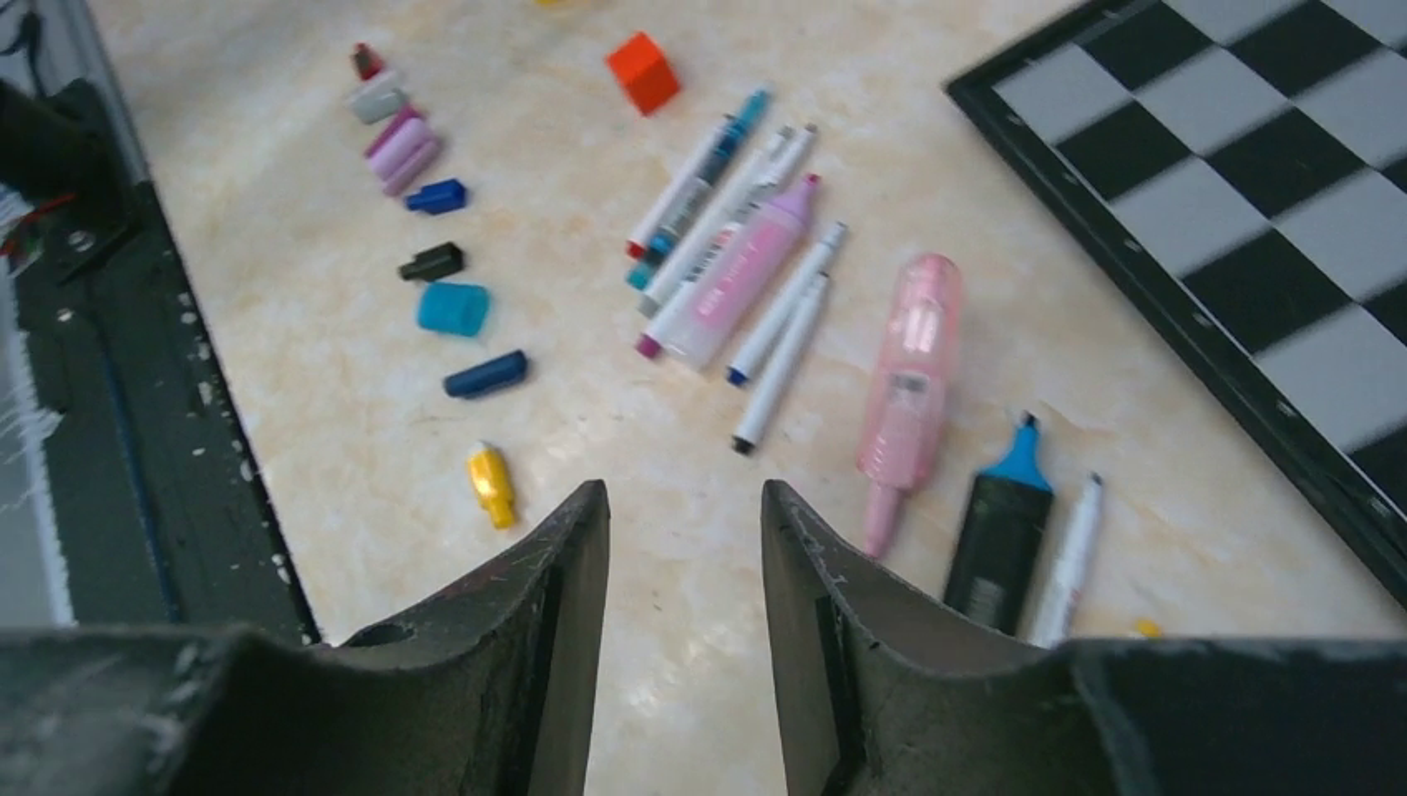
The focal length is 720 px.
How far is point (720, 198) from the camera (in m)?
0.329
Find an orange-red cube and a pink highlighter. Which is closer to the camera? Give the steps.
Orange-red cube: pixel (637, 62), depth ≈ 35.4 cm
Pink highlighter: pixel (896, 456), depth ≈ 26.2 cm
Depths: 26.2 < 35.4
Closer: pink highlighter
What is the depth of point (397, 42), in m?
0.463
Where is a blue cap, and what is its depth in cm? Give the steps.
Pixel: (452, 314)
Edge pixels: (420, 303), (486, 313)
Size in the image = sqrt((486 - 420)^2 + (313 - 303)^2) = 67 px
Actual size ≈ 3.3 cm
Distance from the camera = focal length * actual size / size in the image = 720 * 3.3 / 67 = 35.5 cm
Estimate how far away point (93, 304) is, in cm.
45.7
